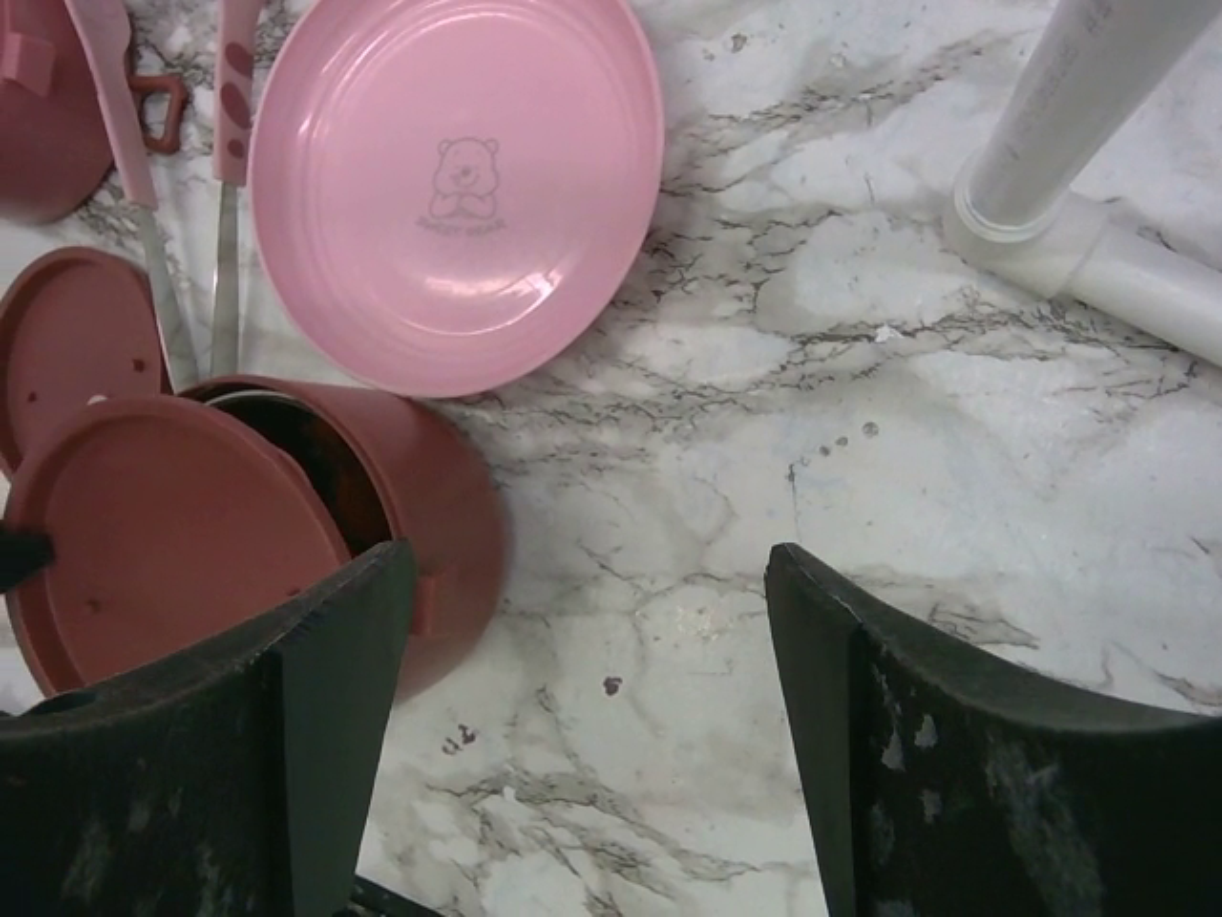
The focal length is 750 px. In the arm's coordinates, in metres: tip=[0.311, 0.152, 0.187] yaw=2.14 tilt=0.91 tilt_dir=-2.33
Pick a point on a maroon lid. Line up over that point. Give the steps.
Maroon lid: pixel (79, 323)
Spot straight below the gripper: (731, 511)
Error right in the picture ≈ -0.360 m
Error up in the picture ≈ 0.105 m
Picture right, in the arm's axes = (cos(yaw), sin(yaw)) = (cos(2.14), sin(2.14)) = (-0.539, 0.842)
Picture up, in the arm's axes = (-sin(yaw), cos(yaw)) = (-0.842, -0.539)
Move = error right · picture right + error up · picture up = -0.360 · (-0.539, 0.842) + 0.105 · (-0.842, -0.539) = (0.106, -0.360) m
Target = tip + move = (0.311, 0.152) + (0.106, -0.360) = (0.417, -0.208) m
Length of the move = √(0.106² + (-0.360)²) = 0.375 m
Already lined up (within 0.02 m)? 0.375 ≥ 0.02, so no
